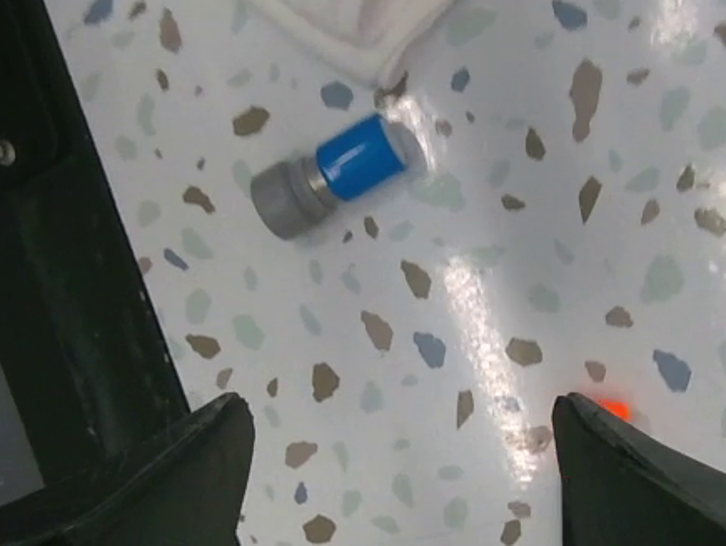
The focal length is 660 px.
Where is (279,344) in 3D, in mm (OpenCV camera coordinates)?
(-41, 36, 325)

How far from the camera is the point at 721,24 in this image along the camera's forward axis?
0.242 metres

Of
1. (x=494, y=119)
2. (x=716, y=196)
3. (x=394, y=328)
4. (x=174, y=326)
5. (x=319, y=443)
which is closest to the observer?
(x=716, y=196)

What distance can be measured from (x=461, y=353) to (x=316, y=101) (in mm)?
132

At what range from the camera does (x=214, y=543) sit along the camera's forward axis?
0.121 metres

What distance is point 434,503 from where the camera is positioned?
30.2 centimetres

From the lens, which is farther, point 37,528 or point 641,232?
point 641,232

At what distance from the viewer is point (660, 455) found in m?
0.098

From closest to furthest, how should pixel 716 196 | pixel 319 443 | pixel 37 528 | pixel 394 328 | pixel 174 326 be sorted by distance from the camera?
pixel 37 528, pixel 716 196, pixel 394 328, pixel 319 443, pixel 174 326

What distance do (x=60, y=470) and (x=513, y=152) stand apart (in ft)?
1.006

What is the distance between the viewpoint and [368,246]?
30.3 centimetres

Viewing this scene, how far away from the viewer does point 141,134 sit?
34.4cm

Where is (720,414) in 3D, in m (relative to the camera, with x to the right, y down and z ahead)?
(0.144, 0.057, 0.252)

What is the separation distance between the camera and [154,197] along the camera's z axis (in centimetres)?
34.5

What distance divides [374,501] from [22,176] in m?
0.252

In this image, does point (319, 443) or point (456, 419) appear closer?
point (456, 419)

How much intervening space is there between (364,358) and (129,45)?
19.5cm

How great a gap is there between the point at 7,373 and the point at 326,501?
20.7 centimetres

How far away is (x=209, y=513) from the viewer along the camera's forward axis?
11.8cm

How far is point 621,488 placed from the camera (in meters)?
0.099

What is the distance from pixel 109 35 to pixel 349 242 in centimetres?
16.5

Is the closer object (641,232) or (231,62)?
(641,232)

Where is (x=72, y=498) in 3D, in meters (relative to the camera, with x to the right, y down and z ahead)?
(-0.038, 0.030, 0.087)
